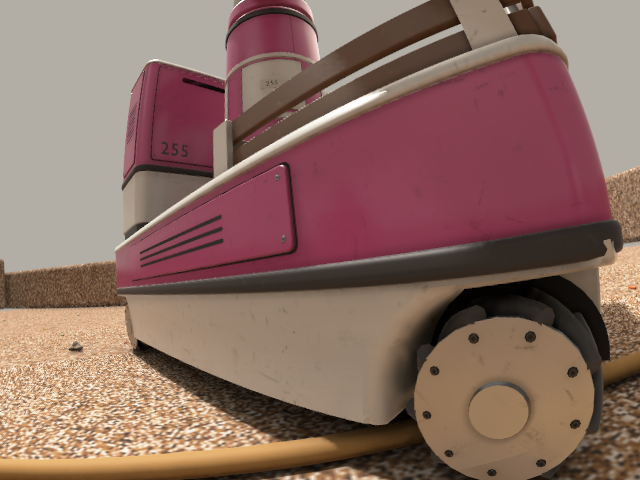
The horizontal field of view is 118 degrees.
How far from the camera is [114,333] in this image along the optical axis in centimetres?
84.8

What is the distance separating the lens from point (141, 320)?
0.489 metres

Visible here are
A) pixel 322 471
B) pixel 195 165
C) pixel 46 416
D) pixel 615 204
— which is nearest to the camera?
pixel 322 471

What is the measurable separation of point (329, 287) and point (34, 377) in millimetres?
566

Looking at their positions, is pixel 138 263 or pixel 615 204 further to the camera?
pixel 615 204

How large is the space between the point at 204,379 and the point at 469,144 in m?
0.450

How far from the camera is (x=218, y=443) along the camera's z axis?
0.226 m

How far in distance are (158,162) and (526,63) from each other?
2.215 ft

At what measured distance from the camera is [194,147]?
673mm

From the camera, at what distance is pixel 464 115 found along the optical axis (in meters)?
0.133

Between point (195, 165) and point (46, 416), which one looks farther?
point (195, 165)

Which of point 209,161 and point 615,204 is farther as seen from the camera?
point 615,204

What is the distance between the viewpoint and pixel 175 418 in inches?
10.78

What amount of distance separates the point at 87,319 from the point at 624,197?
3.604 metres

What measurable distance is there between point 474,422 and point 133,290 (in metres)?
0.568

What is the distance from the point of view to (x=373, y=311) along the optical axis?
6.71 inches

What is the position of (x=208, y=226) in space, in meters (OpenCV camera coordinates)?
(-0.109, -0.013, 0.291)

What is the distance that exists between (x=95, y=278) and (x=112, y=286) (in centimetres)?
20.6

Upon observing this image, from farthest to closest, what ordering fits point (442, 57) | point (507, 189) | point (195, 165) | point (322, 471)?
1. point (195, 165)
2. point (322, 471)
3. point (442, 57)
4. point (507, 189)

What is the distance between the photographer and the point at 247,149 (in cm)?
27.8

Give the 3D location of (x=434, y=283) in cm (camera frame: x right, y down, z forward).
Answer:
(5.7, 2.2, 14.6)

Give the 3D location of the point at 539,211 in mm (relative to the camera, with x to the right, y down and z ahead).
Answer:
(95, -12, 112)

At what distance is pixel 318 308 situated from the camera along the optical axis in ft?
0.651
